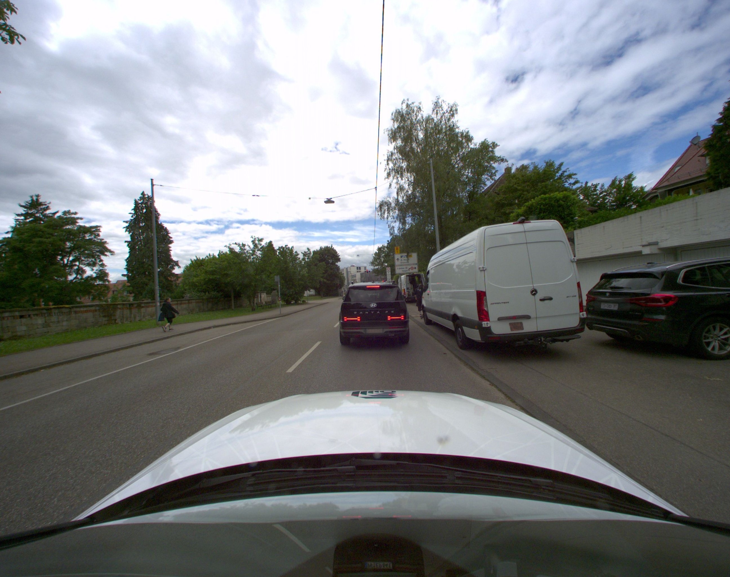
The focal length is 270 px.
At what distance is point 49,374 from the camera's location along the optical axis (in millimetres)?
6631

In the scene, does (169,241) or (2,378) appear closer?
(2,378)

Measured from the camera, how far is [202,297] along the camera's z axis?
92.1 ft

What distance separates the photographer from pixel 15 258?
32617 millimetres

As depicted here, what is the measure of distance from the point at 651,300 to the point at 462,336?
10.8ft

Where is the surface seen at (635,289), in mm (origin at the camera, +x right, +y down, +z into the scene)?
(4782, 43, 4916)

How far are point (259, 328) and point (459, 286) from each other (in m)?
9.84

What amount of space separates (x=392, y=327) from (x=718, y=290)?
5.76 metres

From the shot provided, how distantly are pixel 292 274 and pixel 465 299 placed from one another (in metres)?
29.6

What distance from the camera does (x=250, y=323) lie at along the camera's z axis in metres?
16.5

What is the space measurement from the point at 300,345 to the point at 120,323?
16.2 m

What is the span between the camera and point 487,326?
16.7ft

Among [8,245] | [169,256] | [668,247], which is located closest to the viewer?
[668,247]

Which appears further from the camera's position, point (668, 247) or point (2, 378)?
point (668, 247)

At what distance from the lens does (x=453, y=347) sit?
6586 mm

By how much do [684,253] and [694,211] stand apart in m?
1.54

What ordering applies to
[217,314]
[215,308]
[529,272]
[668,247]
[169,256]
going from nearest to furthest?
[529,272] → [668,247] → [217,314] → [215,308] → [169,256]

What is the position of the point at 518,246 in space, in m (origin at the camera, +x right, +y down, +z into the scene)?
(2.80, -0.75, 5.14)

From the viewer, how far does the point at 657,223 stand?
8798 mm

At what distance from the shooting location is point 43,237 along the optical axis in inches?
1421

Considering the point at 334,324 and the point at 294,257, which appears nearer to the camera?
the point at 334,324

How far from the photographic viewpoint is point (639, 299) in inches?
193

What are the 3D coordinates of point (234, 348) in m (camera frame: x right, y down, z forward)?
(-3.94, 1.76, 7.95)
